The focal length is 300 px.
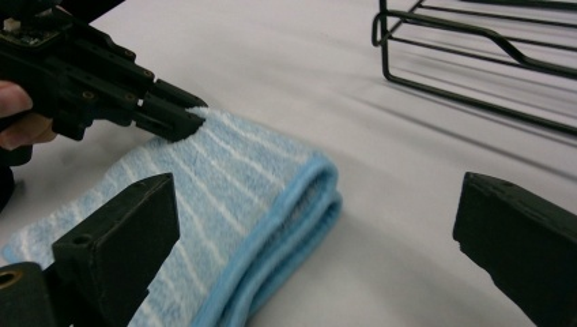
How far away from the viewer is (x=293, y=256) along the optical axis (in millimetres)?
147

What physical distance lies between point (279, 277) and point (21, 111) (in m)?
0.169

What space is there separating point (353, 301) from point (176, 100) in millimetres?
168

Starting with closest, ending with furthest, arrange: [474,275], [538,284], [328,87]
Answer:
[538,284]
[474,275]
[328,87]

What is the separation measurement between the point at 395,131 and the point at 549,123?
76 millimetres

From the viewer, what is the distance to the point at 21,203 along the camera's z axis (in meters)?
0.234

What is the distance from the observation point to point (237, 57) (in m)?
0.275

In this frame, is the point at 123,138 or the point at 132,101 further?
the point at 123,138

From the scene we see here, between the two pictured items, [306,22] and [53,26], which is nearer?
[53,26]

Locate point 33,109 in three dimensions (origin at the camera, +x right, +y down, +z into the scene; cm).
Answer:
(-14.5, -3.0, 16.7)

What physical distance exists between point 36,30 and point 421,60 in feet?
0.799

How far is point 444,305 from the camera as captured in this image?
12.1 cm

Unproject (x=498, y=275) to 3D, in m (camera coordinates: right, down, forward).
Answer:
(0.056, 0.030, 0.078)

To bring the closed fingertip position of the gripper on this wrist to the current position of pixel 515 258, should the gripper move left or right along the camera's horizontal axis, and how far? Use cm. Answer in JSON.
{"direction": "right", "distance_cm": 4.7}

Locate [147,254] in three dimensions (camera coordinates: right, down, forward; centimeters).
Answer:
(-3.5, 2.3, 7.3)

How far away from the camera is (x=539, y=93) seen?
6.62 inches

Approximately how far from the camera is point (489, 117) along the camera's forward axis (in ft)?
0.551

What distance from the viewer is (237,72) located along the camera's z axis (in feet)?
0.857

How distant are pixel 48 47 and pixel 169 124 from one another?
0.251 ft

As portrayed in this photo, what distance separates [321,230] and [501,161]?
0.325 feet

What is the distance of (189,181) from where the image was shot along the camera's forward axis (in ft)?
0.574

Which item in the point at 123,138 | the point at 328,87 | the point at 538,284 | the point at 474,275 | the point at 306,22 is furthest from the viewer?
the point at 306,22

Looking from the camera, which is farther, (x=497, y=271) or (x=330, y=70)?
(x=330, y=70)

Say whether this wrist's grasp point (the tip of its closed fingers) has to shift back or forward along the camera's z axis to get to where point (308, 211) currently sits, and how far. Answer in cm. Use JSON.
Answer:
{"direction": "forward", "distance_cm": 3.2}

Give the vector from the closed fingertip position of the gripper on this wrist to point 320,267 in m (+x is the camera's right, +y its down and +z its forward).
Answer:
(0.007, 0.044, 0.031)

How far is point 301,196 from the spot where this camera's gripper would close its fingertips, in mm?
32

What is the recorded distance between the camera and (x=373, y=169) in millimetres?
168
